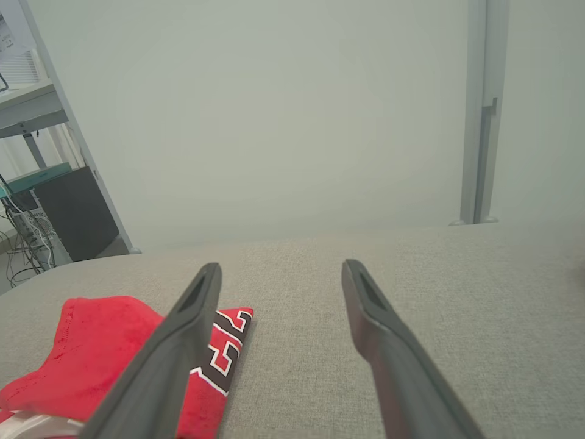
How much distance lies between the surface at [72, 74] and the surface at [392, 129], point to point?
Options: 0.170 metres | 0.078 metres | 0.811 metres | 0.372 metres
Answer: 0.811 metres
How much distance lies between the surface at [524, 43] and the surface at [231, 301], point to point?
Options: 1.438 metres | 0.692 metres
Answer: 0.692 metres
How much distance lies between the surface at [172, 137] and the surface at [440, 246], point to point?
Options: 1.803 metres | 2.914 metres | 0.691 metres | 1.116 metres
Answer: 0.691 metres
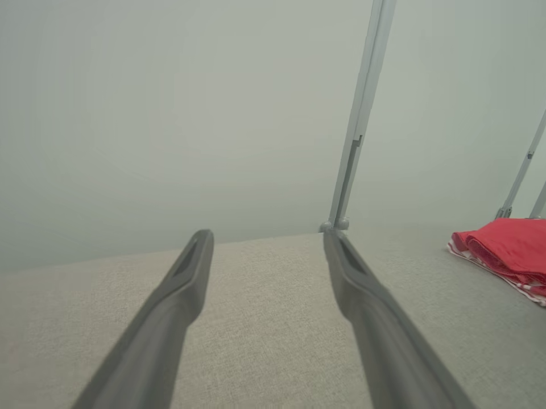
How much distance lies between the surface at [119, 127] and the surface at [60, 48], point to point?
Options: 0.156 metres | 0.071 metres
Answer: 0.156 metres
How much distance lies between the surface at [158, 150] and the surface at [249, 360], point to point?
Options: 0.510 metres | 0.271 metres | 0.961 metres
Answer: 0.510 metres
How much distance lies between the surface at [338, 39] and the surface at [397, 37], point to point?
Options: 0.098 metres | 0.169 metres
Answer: 0.169 metres
